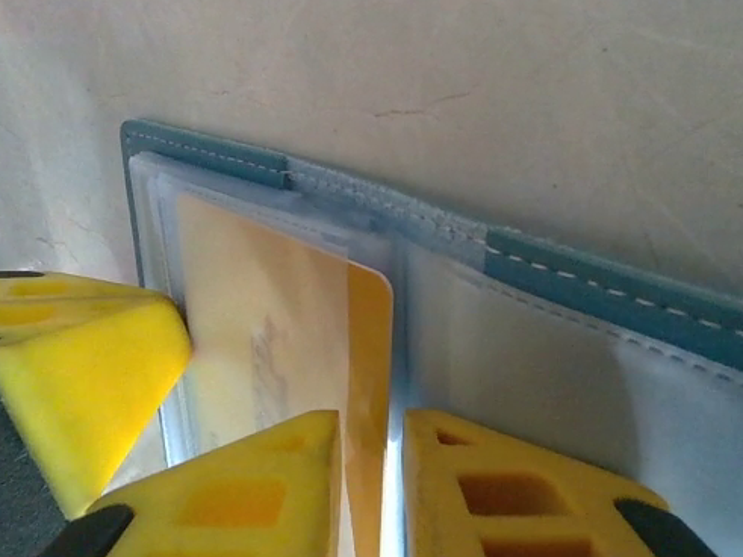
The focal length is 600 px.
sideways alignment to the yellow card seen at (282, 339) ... Left 0.6 inches.
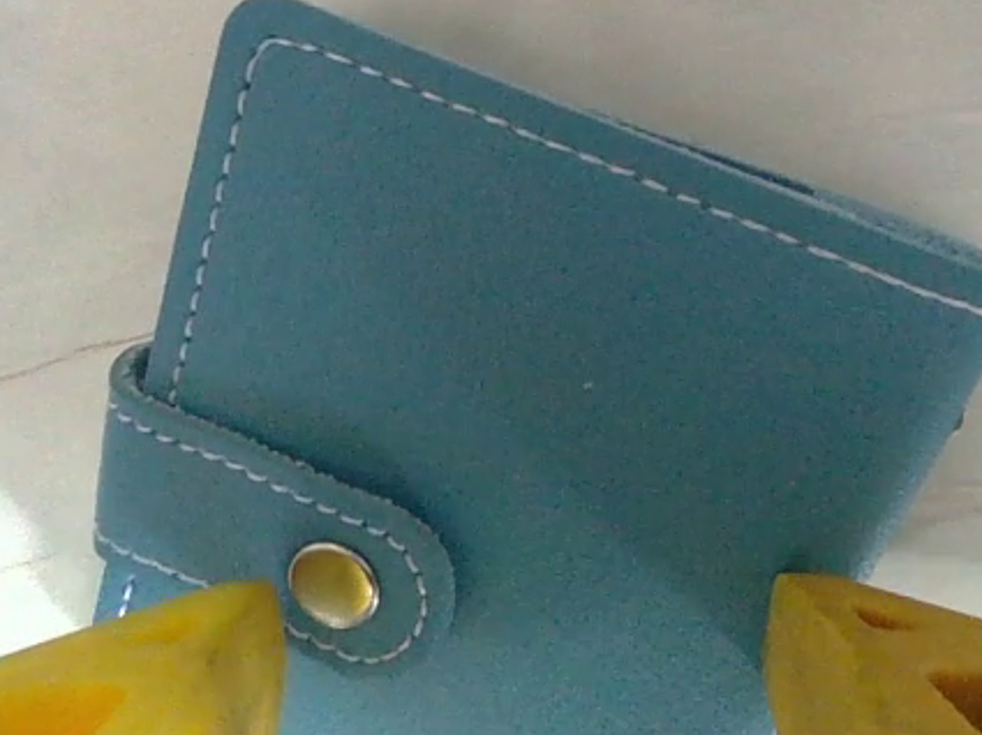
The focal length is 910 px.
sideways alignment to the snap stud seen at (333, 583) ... Left 0.8 inches.
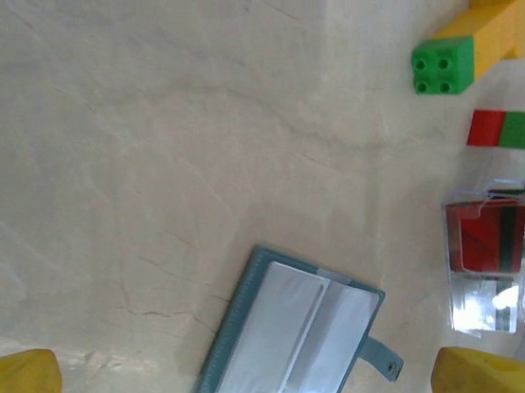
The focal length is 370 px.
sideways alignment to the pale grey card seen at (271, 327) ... Right 0.7 inches.
